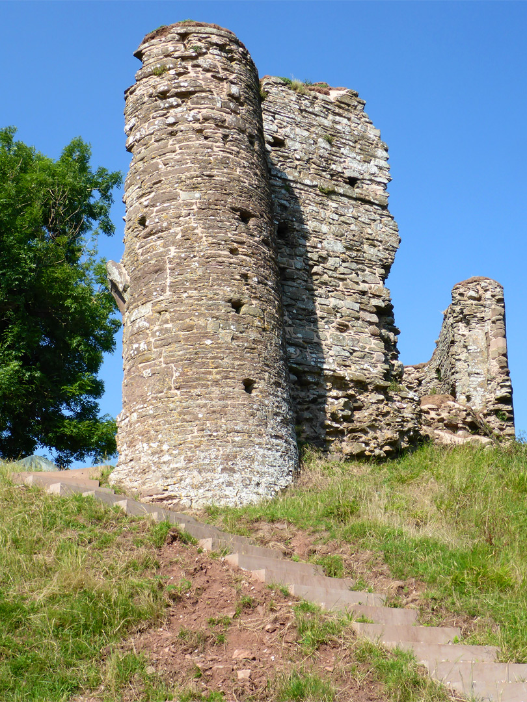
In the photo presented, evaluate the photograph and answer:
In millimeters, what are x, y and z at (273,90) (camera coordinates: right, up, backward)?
(176, 4563, -12477)

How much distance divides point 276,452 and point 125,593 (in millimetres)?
3322

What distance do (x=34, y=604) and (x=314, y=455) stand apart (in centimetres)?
505

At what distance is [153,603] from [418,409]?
7124 millimetres

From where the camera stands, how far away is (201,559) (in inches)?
236

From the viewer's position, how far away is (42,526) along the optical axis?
6.01m

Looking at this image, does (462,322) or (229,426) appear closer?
(229,426)

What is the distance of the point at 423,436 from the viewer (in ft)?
38.0

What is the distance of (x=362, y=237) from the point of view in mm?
12430

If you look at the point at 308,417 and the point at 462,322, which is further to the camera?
the point at 462,322

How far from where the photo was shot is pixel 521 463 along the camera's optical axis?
31.2 feet

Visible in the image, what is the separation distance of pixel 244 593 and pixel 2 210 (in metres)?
11.5

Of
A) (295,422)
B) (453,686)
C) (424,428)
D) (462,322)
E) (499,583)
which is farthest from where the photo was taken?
(462,322)

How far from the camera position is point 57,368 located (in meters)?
15.6

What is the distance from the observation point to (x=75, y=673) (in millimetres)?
4566

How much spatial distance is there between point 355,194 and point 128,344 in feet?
18.7

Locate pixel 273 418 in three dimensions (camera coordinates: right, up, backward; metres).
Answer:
(0.12, -0.80, -8.48)

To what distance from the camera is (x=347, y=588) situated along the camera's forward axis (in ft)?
20.2

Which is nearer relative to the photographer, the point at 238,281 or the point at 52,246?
the point at 238,281

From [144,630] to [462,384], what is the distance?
10.4 m

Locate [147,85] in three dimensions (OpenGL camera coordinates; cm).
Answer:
(-161, 369, -992)

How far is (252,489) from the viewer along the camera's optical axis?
788cm

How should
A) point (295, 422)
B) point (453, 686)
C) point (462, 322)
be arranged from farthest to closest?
1. point (462, 322)
2. point (295, 422)
3. point (453, 686)
